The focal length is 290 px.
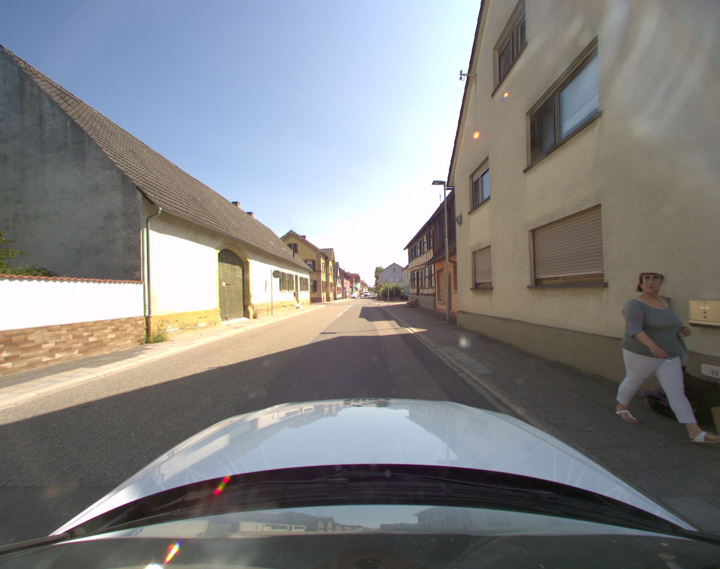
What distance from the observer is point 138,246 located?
29.9 feet

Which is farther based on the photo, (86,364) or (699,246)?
(86,364)

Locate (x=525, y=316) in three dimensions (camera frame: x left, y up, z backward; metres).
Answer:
(-3.92, -0.75, -6.75)

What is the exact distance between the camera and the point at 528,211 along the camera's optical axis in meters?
6.48

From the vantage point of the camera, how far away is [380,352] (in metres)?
7.19

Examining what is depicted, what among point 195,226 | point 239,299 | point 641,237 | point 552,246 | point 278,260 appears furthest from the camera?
point 278,260

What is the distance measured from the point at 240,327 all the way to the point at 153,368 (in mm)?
7298

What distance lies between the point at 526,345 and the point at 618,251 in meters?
2.98

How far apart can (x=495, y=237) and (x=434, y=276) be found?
12.5 m

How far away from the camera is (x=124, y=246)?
9.10 metres

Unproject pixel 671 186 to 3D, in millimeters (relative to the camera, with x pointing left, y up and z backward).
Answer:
(-3792, 1172, -3478)

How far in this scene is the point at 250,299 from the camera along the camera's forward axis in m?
17.5

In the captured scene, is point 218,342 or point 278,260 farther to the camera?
point 278,260

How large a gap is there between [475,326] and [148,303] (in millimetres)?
10643

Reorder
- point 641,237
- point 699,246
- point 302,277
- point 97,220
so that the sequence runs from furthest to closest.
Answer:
point 302,277, point 97,220, point 641,237, point 699,246

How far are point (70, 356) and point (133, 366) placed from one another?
1.59 m

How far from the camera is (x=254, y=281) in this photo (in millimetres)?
18194

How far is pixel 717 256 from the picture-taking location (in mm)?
3030

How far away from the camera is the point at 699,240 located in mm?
3196

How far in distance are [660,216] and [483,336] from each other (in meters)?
5.93

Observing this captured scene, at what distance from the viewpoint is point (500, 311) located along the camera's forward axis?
26.1ft

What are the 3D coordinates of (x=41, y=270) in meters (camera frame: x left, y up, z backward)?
(8.83, 0.38, -8.08)

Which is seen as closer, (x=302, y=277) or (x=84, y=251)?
(x=84, y=251)
